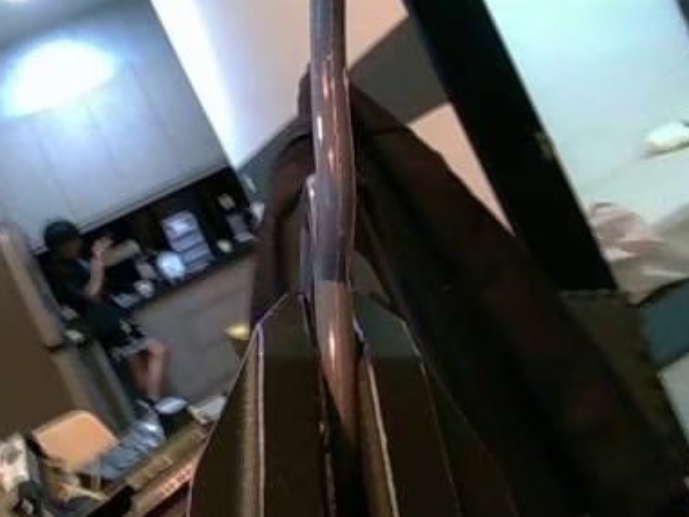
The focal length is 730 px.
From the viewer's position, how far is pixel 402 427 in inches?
3.00

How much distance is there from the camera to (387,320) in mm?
90

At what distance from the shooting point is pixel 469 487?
0.075 m

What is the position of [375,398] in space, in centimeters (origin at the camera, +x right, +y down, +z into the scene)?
(0.3, 1.5, 7.9)

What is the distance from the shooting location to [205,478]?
7.3 cm

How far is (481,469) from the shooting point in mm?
77

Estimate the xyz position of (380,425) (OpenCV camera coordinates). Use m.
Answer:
(0.003, 0.017, 0.076)

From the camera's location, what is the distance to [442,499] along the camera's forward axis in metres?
0.071

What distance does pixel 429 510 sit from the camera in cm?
7.0

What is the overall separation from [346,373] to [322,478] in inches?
0.53

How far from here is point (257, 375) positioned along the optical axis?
8.0 centimetres

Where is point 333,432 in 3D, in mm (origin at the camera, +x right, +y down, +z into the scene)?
(-1, 18, 79)

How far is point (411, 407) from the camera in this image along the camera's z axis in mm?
79
